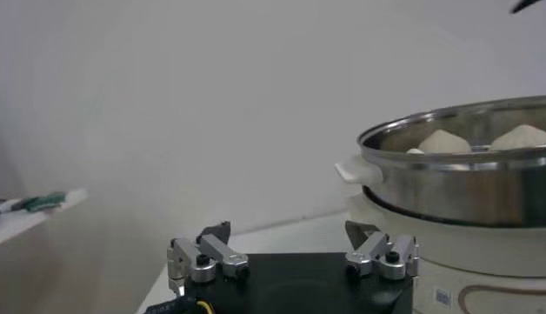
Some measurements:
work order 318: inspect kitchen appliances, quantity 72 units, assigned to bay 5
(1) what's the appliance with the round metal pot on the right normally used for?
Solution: it's normally used for cooking food with steam.
(2) Find out if the spot at pixel column 83, row 293 is farther than 140 centimetres from the camera
True or false?
Solution: false
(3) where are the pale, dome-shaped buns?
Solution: inside the round metal pot
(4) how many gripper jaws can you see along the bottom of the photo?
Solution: two
(5) Say the depth of the steamer @ column 462, row 183. A rough figure will do. Tell me briefly.
Solution: Maybe 26 centimetres.
(6) Please verify whether the lens is less than 100 centimetres from the spot at pixel column 298, row 232. True or false?
Solution: true
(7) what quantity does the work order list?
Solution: 72 units
